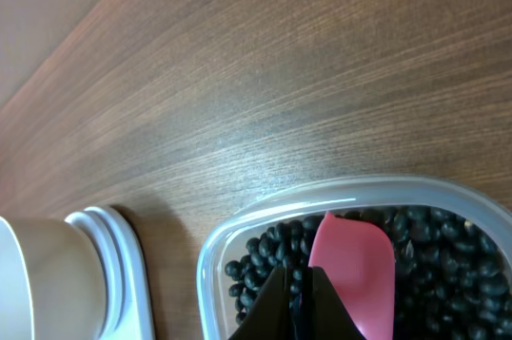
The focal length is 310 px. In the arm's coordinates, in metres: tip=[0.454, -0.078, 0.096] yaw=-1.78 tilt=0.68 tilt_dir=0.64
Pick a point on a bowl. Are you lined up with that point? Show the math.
Bowl: pixel (428, 187)
Where the gripper would land if it went straight down: (391, 226)
Error right in the image ≈ 0.031 m
Error up in the image ≈ 0.028 m
Image right, in the arm's axes = (cos(yaw), sin(yaw)) = (cos(-1.78), sin(-1.78)) = (-0.208, -0.978)
Image up, in the arm's axes = (-sin(yaw), cos(yaw)) = (0.978, -0.208)
Move = error right · image right + error up · image up = 0.031 · (-0.208, -0.978) + 0.028 · (0.978, -0.208) = (0.021, -0.036) m
Target = tip + move = (0.454, -0.078) + (0.021, -0.036) = (0.475, -0.114) m
Length of the move = √(0.021² + (-0.036)²) = 0.042 m
Lined up (within 0.02 m)? 0.042 ≥ 0.02, so no
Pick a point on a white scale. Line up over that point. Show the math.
White scale: pixel (100, 221)
Where the gripper would land if it went straight down: (391, 226)
Error right in the image ≈ -0.299 m
Error up in the image ≈ -0.024 m
Image right, in the arm's axes = (cos(yaw), sin(yaw)) = (cos(-1.78), sin(-1.78)) = (-0.208, -0.978)
Image up, in the arm's axes = (-sin(yaw), cos(yaw)) = (0.978, -0.208)
Move = error right · image right + error up · image up = -0.299 · (-0.208, -0.978) + (-0.024) · (0.978, -0.208) = (0.039, 0.297) m
Target = tip + move = (0.454, -0.078) + (0.039, 0.297) = (0.493, 0.219) m
Length of the move = √(0.039² + 0.297²) = 0.300 m
Already lined up (within 0.02 m)? 0.300 ≥ 0.02, so no
